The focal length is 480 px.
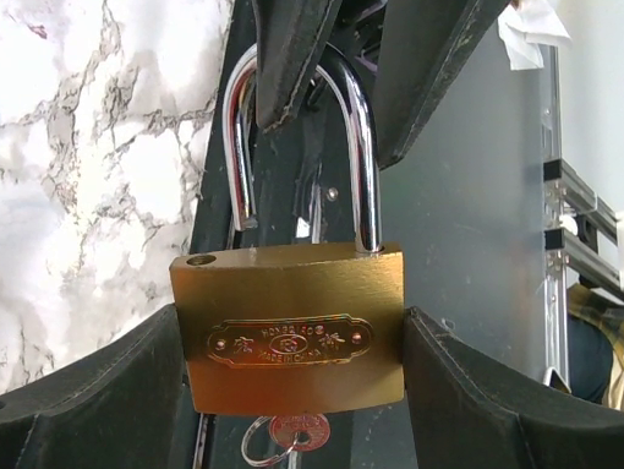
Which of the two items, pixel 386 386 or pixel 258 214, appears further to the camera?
pixel 258 214

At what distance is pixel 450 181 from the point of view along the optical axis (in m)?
0.529

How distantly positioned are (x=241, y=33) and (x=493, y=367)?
1.067 feet

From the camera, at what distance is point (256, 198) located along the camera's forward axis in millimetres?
341

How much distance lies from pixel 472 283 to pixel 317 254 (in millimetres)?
436

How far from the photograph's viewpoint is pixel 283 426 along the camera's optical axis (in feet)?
0.527

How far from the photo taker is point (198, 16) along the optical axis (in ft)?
1.087

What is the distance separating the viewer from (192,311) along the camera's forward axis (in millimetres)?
136

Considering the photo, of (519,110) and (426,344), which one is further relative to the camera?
(519,110)

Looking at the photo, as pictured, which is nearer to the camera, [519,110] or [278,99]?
[278,99]

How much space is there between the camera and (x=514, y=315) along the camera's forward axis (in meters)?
0.591

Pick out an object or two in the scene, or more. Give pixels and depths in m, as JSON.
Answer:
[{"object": "small key", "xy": [297, 429], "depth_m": 0.162}, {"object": "brass padlock", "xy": [288, 325], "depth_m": 0.134}]

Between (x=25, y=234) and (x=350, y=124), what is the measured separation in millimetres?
193

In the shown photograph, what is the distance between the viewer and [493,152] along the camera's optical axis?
615 millimetres

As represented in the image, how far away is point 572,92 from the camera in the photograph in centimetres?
236.7

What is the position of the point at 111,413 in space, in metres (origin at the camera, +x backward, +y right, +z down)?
(-0.088, -0.037, 0.033)

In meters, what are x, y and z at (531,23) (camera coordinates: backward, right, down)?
(-0.721, 0.328, -0.313)

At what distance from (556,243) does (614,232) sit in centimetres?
27.6
